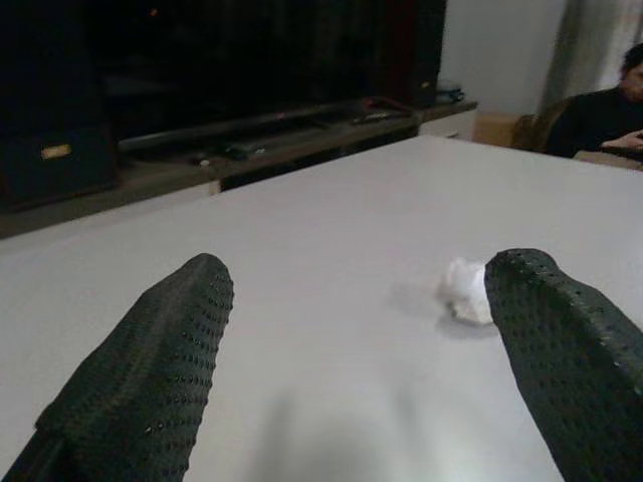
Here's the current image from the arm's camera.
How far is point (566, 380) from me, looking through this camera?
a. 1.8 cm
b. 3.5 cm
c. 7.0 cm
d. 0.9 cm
c
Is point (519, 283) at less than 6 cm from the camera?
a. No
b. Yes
a
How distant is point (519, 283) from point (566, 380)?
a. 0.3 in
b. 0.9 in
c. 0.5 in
b
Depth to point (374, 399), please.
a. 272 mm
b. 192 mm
a
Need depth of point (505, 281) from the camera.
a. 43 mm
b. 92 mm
b
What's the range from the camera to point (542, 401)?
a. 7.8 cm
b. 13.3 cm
a
